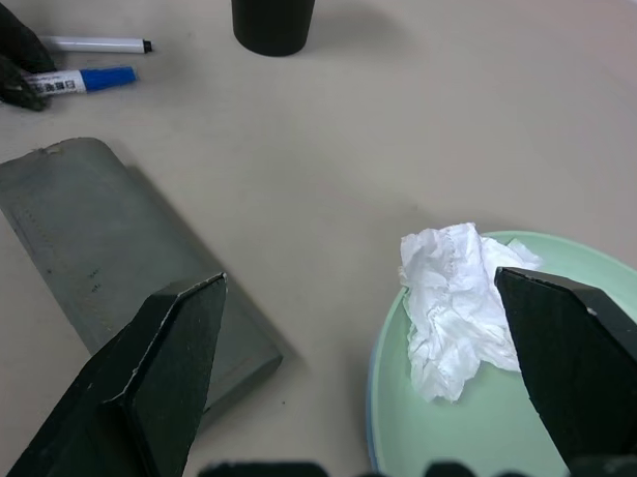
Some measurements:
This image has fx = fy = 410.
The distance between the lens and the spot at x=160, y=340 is 6.2 cm.
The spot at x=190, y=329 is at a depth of 7.2 cm.
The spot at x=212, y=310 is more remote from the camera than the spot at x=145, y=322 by 2.4 cm.
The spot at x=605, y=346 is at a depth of 6.2 cm.
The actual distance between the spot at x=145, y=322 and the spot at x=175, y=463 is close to 2.3 cm.
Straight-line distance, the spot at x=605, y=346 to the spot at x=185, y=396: 6.9 cm.
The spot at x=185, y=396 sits 7.0 cm from the camera.
